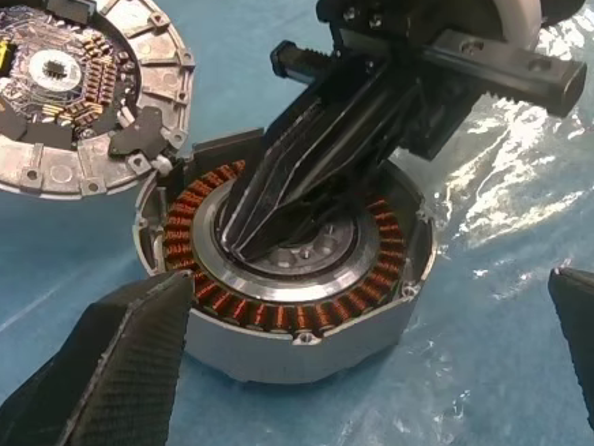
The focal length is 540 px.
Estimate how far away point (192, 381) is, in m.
0.161
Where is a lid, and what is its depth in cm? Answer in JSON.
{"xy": [27, 59], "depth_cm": 16.9}
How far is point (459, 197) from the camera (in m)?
0.234
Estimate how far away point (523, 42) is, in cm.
16.4
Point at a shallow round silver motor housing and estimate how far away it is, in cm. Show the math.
Position in the image: (297, 317)
Edges: (133, 230), (419, 295)
Span in pixels = √((419 − 133)² + (295 − 230)²) = 293 px
Physical span ≈ 8.4 cm
Depth = focal length × physical span / span in pixels = 540 × 8.4 / 293 = 15.5 cm
